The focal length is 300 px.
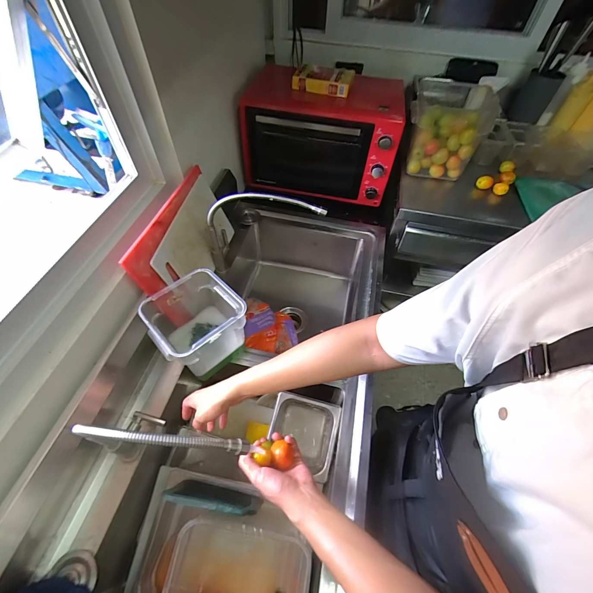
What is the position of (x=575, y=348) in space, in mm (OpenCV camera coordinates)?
(202, 38, 218)

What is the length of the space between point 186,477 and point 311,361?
0.442m

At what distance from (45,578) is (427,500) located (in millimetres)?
652

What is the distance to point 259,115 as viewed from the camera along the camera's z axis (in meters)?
1.035

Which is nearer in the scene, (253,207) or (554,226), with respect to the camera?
(554,226)

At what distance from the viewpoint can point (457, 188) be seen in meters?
1.063

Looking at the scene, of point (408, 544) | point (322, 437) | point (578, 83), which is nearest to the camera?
point (408, 544)

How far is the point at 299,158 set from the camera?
4.237 ft

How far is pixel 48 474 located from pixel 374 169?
120.2 cm

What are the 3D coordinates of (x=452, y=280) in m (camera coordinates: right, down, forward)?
(0.177, -0.018, 0.340)

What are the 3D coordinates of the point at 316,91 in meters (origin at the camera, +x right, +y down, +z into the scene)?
(0.072, -0.732, 1.075)

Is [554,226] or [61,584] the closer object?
[554,226]

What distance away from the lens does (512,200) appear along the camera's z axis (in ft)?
3.193

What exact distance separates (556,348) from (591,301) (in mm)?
44

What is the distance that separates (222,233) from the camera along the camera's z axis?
919mm

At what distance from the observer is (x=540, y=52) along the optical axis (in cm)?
112.8

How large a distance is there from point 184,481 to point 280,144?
1.159 m

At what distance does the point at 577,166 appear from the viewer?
1.072m

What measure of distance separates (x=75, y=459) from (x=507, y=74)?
1804 mm

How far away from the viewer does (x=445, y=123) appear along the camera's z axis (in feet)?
3.151

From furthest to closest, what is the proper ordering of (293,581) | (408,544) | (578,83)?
1. (578,83)
2. (293,581)
3. (408,544)

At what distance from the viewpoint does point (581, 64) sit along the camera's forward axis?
40.25 inches

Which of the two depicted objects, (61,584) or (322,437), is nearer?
(61,584)
